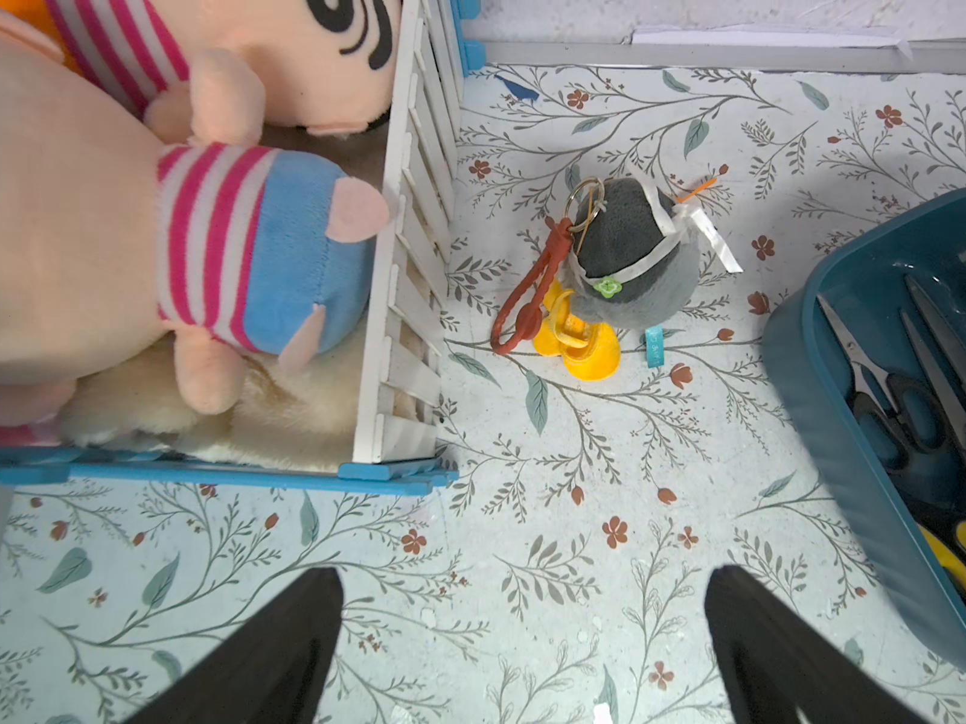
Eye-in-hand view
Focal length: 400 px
An arrow in the image starts at the dark-blue-handled scissors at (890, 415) and ends at the grey plush toy. Ignoring vertical movement, which way does it point, right or left?

Left

In a left-right flipped copy of this picture, which side would the grey plush toy be on relative to the dark-blue-handled scissors, right or left?

Right

